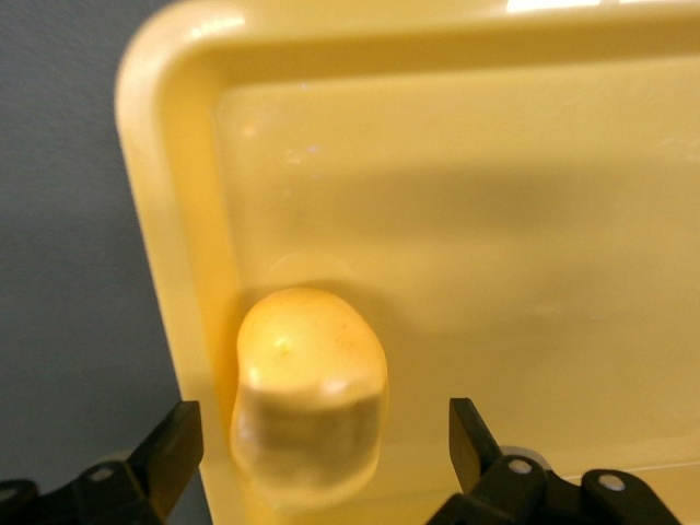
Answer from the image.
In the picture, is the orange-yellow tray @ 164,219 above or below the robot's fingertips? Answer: Above
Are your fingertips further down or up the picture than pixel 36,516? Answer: Up
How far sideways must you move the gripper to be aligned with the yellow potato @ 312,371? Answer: 0.5 centimetres left
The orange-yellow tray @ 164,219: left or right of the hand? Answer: Left
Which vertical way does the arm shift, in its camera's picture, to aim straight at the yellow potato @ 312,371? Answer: Up
